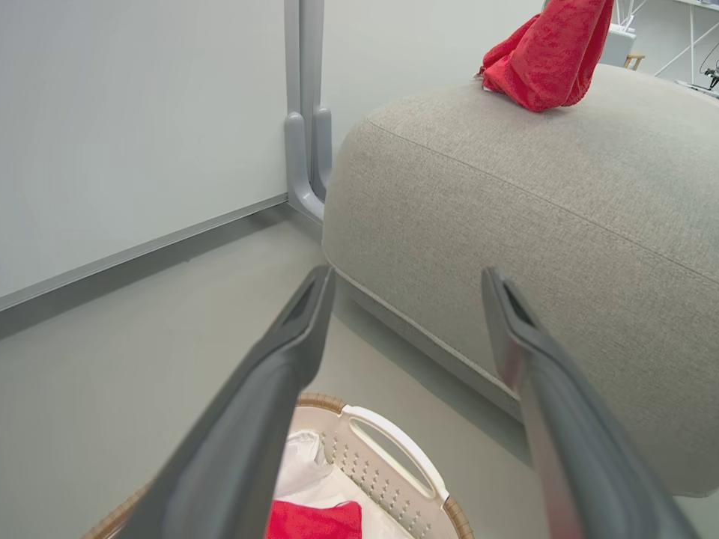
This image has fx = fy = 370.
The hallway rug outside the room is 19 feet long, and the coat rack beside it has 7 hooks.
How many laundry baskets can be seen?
One
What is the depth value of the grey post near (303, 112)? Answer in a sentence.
That's 72.8 centimeters.
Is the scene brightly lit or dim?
The scene is lit fairly evenly and brightly, with only soft shadows.
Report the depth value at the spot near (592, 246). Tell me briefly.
About 30.3 centimeters.
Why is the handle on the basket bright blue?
The basket's handle is actually white, not blue.
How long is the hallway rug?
The hallway rug is 19 feet long.
